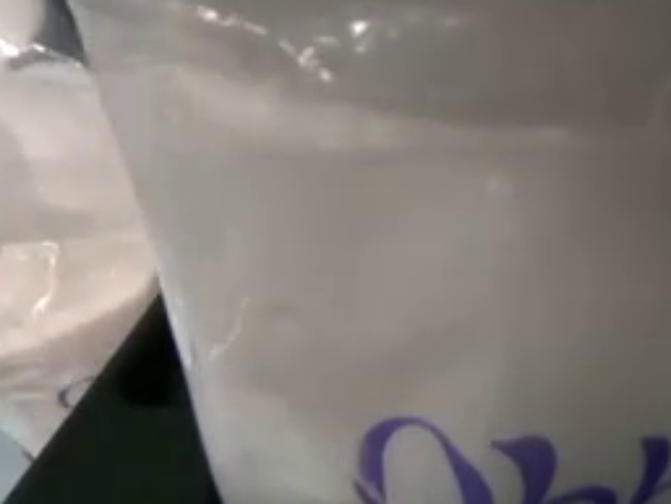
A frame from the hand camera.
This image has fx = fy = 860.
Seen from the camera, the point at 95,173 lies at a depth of 213 mm.
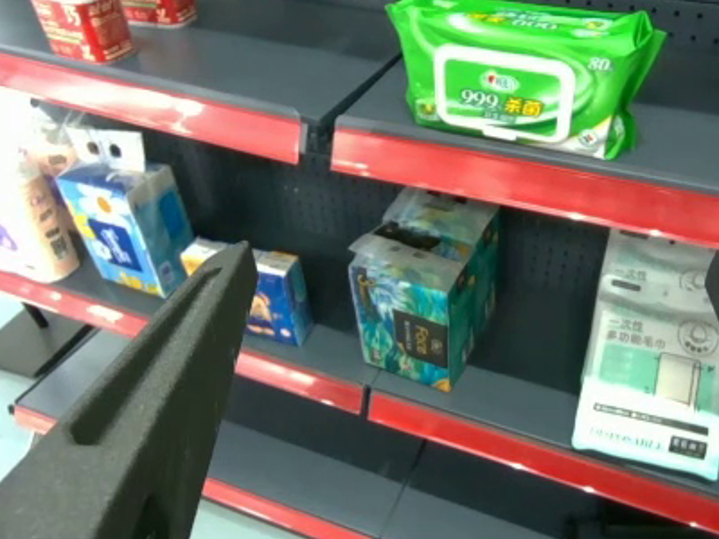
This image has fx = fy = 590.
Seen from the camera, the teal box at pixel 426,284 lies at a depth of 670 mm.
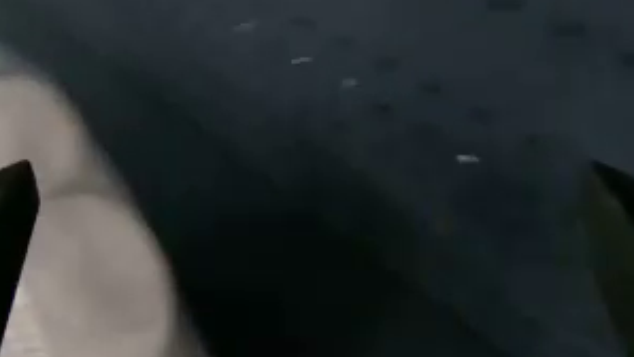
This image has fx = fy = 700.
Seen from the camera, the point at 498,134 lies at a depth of 303 mm.
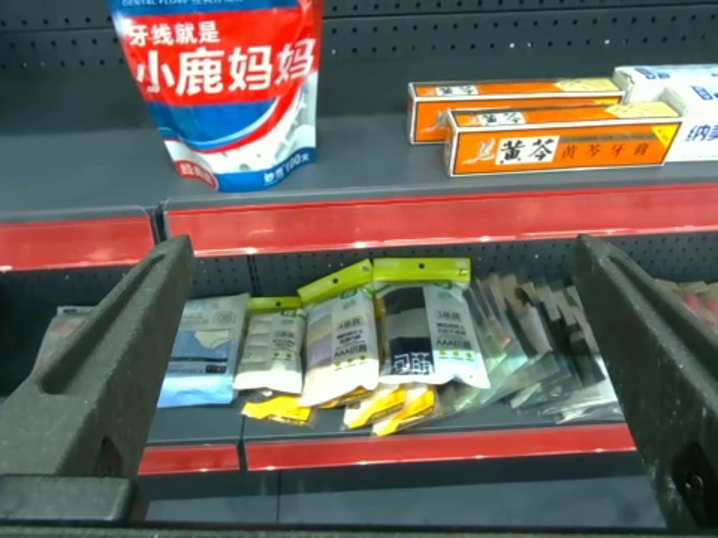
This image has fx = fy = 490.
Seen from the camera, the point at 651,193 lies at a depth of 425 mm.
